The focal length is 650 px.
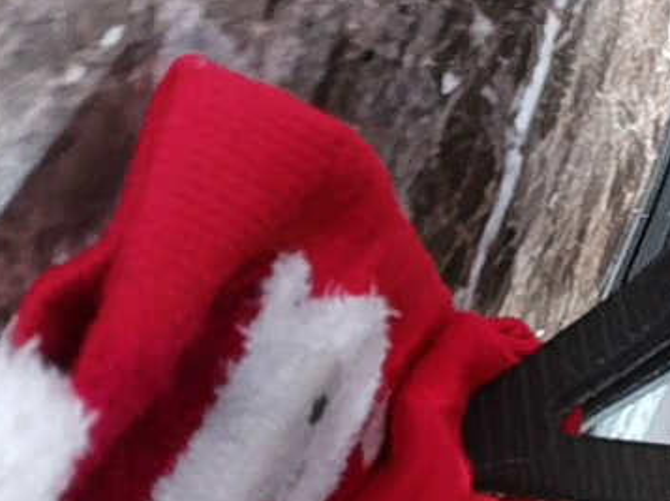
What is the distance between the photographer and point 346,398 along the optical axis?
7.9cm

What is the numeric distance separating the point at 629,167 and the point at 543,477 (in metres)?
0.105

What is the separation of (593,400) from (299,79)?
60 millimetres

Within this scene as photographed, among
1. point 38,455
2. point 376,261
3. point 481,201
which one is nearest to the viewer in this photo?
point 38,455

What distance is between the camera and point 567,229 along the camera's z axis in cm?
13.7

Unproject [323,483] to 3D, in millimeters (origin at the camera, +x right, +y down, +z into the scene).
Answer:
(-1, 31, 81)

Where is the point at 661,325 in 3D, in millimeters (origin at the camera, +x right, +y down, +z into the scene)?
(46, 10, 82)

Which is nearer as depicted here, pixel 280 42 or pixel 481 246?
pixel 280 42

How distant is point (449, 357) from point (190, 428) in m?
0.045

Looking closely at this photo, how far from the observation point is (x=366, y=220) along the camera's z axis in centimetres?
7.3

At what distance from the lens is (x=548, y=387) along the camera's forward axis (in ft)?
0.289

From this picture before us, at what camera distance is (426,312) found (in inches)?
3.60

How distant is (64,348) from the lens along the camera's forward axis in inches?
2.18

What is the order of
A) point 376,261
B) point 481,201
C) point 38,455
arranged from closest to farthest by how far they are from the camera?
1. point 38,455
2. point 376,261
3. point 481,201

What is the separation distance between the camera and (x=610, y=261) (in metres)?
0.165

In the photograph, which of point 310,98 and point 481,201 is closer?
point 310,98

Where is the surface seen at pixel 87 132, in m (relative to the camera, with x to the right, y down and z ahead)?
(-0.022, -0.011, 0.055)

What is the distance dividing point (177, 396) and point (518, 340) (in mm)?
63

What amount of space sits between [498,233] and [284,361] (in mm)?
59

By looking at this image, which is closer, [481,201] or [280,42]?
[280,42]

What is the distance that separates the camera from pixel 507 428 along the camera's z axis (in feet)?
0.293

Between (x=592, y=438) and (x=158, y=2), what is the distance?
76 mm

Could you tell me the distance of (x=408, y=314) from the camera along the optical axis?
3.43 inches
